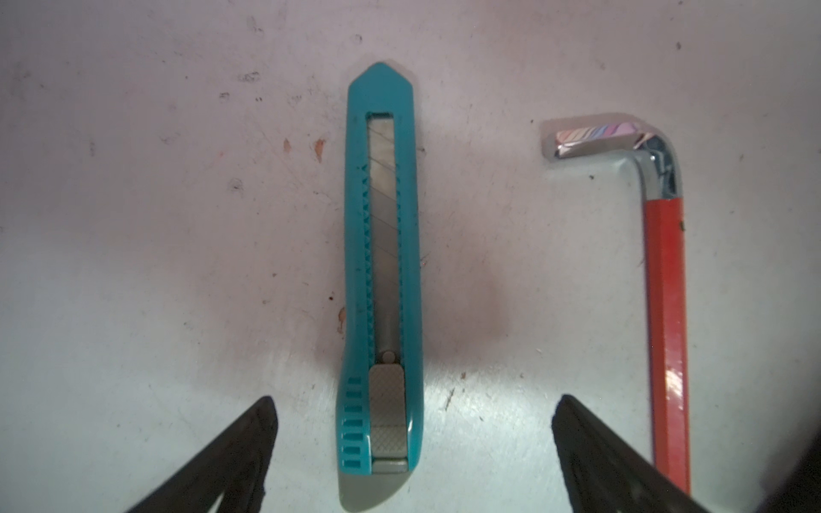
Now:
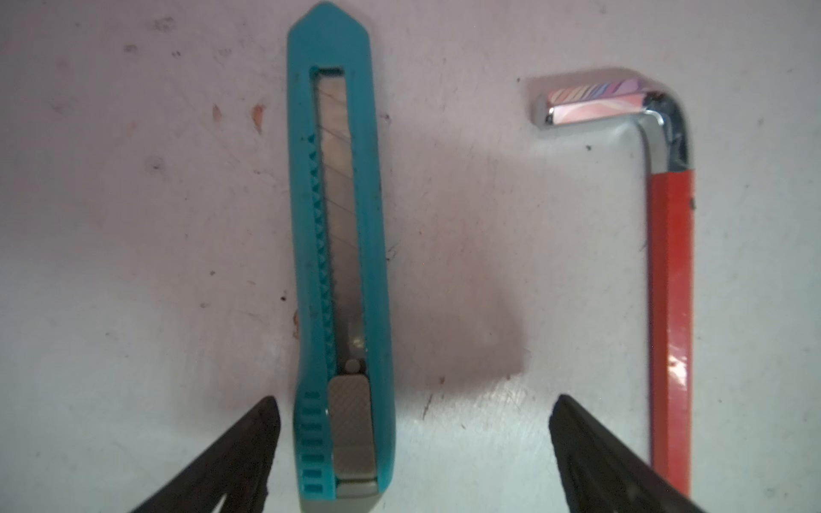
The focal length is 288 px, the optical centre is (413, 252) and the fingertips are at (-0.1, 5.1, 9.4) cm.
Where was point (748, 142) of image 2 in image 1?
[731, 175]
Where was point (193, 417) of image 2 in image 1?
[248, 398]
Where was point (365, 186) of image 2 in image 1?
[406, 206]
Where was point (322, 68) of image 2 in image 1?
[375, 112]
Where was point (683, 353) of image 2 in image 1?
[679, 358]
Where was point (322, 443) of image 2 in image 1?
[361, 423]
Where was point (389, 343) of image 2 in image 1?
[421, 338]
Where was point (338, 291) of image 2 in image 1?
[379, 292]
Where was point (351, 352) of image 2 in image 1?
[388, 345]
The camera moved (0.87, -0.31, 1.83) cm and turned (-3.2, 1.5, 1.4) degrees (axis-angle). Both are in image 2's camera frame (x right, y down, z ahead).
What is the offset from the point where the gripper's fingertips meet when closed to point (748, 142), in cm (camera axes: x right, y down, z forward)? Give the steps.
In image 1: (731, 175)
Lens distortion: small
Without the rotation = (731, 175) rotated by (3.2, -1.5, -1.4) degrees = (718, 152)
Disparity in x = 718 − 748 = -30 px
Pixels from centre = 718 − 413 = 305 px
Depth = (focal length × move right − pixels from centre × move ahead) / disparity = (288 × 0.87 − 305 × 1.83) / (-30) = (250.56 − 558.15) / (-30) = -307.59 / (-30) = 10.3 cm
Right of the camera ≈ 12.1 cm
Down from the camera ≈ -3.6 cm
Offset = (right, down, depth) − fingertips = (12.1, -3.6, 10.3) − (-0.1, 5.1, 9.4) = (12.2, -8.7, 0.9) cm
If I closed now, would that point be between the fingertips? no
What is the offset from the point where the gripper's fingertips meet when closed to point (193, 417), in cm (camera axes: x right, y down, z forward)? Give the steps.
In image 1: (248, 398)
Lens distortion: small
Without the rotation = (248, 398) rotated by (3.2, -1.5, -1.4) degrees = (246, 384)
Disparity in x = 246 − 193 = 53 px
Pixels from centre = 246 − 413 = -167 px
Depth = (focal length × move right − pixels from centre × move ahead) / disparity = (288 × 0.87 − (-167) × 1.83) / 53 = (250.56 − (-305.61)) / 53 = 556.17 / 53 = 10.5 cm
Right of the camera ≈ -8.1 cm
Down from the camera ≈ 5.7 cm
Offset = (right, down, depth) − fingertips = (-8.1, 5.7, 10.5) − (-0.1, 5.1, 9.4) = (-8.0, 0.6, 1.1) cm
If I closed now, would that point be between the fingertips? no
